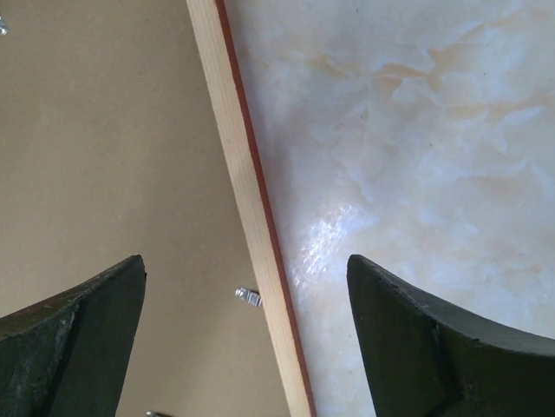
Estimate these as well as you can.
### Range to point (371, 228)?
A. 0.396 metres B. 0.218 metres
B. 0.218 metres

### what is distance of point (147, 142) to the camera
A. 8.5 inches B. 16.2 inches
A. 8.5 inches

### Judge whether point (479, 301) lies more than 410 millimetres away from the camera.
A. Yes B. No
B. No

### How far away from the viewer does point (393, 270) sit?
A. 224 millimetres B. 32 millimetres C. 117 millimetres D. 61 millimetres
A. 224 millimetres

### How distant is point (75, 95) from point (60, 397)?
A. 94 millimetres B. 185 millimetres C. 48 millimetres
B. 185 millimetres

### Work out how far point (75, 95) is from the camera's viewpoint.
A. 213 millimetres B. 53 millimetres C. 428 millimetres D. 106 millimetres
A. 213 millimetres

